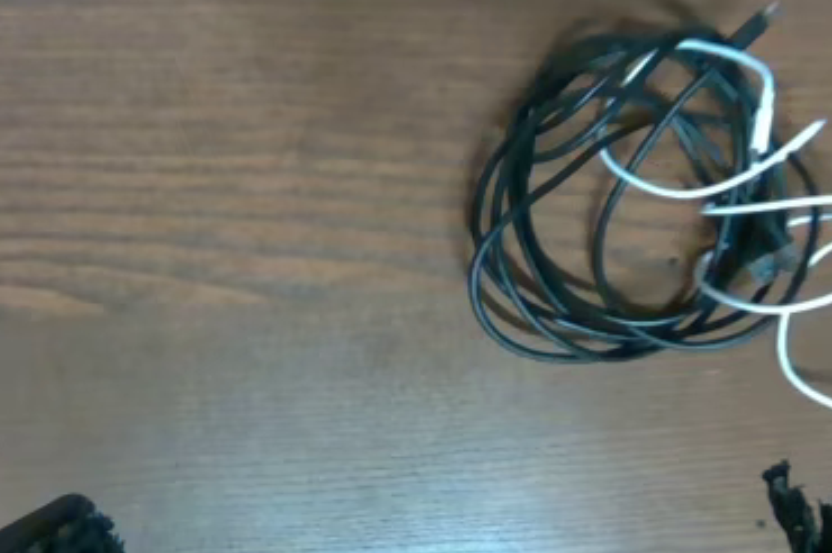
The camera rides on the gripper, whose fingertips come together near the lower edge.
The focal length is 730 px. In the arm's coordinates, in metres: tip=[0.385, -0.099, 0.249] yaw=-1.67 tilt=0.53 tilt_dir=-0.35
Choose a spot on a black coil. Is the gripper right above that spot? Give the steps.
Black coil: pixel (549, 306)
Where the gripper would land: (389, 377)
Offset right in the picture ≈ 0.078 m
Offset up in the picture ≈ 0.035 m
Picture right, in the arm's axes = (cos(yaw), sin(yaw)) = (cos(-1.67), sin(-1.67)) = (-0.099, -0.995)
Picture up, in the arm's axes = (-sin(yaw), cos(yaw)) = (0.995, -0.099)
Move = offset right · picture right + offset up · picture up = 0.078 · (-0.099, -0.995) + 0.035 · (0.995, -0.099) = (0.027, -0.081) m
Target = tip + move = (0.385, -0.099) + (0.027, -0.081) = (0.412, -0.180) m
Length of the move = √(0.027² + (-0.081)²) = 0.085 m
Lined up (within 0.02 m)? 0.085 ≥ 0.02, so no
